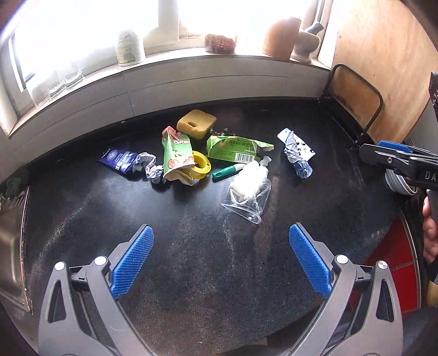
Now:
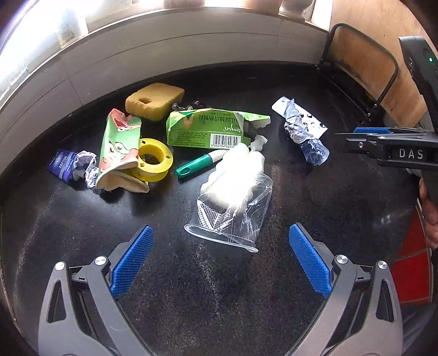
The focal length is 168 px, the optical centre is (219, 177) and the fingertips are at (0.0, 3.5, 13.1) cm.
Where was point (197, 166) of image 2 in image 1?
[226, 172]
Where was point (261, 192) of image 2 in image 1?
[264, 189]
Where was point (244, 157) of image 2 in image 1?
[255, 169]
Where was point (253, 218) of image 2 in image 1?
[259, 203]
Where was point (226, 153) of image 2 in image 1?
[244, 166]
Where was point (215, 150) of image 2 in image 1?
[237, 163]
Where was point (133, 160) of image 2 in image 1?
[192, 163]
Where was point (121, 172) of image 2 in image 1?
[179, 170]
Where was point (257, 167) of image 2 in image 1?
[263, 175]
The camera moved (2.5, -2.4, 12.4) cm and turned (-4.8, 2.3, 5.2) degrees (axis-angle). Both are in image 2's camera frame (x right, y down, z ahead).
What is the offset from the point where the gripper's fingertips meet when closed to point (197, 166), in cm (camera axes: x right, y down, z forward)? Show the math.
Match in image 1: (226, 172)
Lens distortion: small
Without the rotation = (226, 172) rotated by (4.8, -2.3, -5.2) degrees = (218, 158)
Shift in x = 218 - 197 = 21 px
Pixels from centre = 218 - 219 = -1 px
Depth = (focal length * move right - pixels from centre * move ahead) / shift = (168 * 2.5 - (-1) * 12.4) / 21 = (420 - (-12.4)) / 21 = 432.4 / 21 = 20.6 cm
Right of the camera = (x - centre x) * depth / focal length = (197 - 219) * 20.6 / 168 = -2.7 cm
Down from the camera = (y - centre y) * depth / focal length = (166 - 177) * 20.6 / 168 = -1.3 cm
Offset = (right, down, depth) - fingertips = (-2.7, -1.3, 20.6) - (0.0, 3.5, 13.1) = (-2.7, -4.8, 7.5) cm
If I closed now, would that point be between the fingertips? no
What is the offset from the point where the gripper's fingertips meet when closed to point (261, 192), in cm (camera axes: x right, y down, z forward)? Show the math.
Match in image 1: (264, 189)
Lens distortion: small
Without the rotation = (264, 189) rotated by (4.8, -2.3, -5.2) degrees = (257, 171)
Shift in y = 171 - 192 = -21 px
Pixels from centre = 171 - 177 = -6 px
Depth = (focal length * move down - pixels from centre * move ahead) / shift = (168 * (-2.4) - (-6) * 12.4) / (-21) = (-403.2 - (-74.4)) / (-21) = -328.8 / (-21) = 15.7 cm
Right of the camera = (x - centre x) * depth / focal length = (261 - 219) * 15.7 / 168 = 3.9 cm
Down from the camera = (y - centre y) * depth / focal length = (192 - 177) * 15.7 / 168 = 1.4 cm
Offset = (right, down, depth) - fingertips = (3.9, 1.4, 15.7) - (0.0, 3.5, 13.1) = (3.9, -2.1, 2.6) cm
If I closed now, would that point be between the fingertips? no
